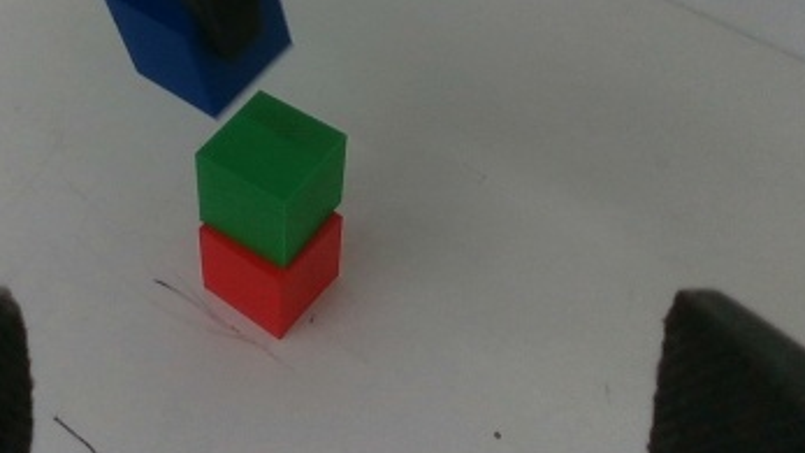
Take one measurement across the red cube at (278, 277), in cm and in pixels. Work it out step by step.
Actual span ≈ 6.7 cm
Edges: (206, 284), (340, 272)
Span in pixels = √((340 − 206)² + (284 − 272)²) = 135 px
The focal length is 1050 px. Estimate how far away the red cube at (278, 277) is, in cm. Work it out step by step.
Depth = focal length × actual span ÷ span in pixels = 1050 × 6.7 ÷ 135 = 52.1 cm
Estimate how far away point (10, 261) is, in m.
0.546
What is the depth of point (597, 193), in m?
0.583
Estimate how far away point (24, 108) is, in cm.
62.3
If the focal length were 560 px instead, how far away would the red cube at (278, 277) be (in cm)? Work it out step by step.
Depth = focal length × actual span ÷ span in pixels = 560 × 6.7 ÷ 135 = 27.8 cm
